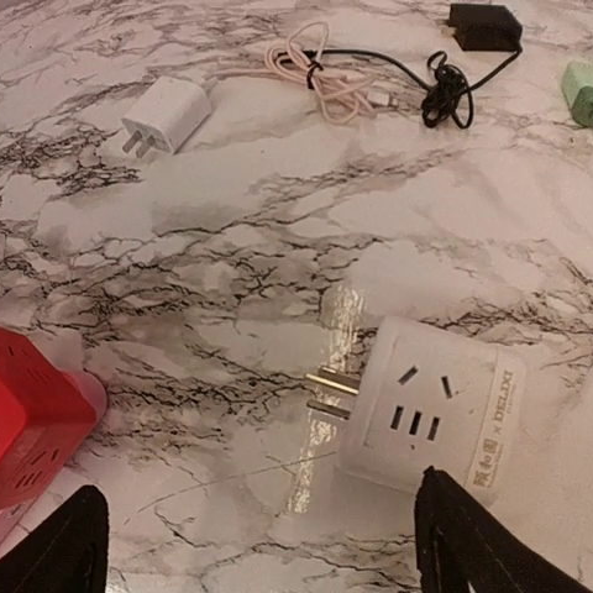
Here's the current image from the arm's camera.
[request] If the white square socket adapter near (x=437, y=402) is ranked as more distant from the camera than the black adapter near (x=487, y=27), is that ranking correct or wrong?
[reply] Wrong.
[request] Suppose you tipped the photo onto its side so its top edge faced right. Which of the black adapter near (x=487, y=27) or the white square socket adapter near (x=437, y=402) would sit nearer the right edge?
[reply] The black adapter.
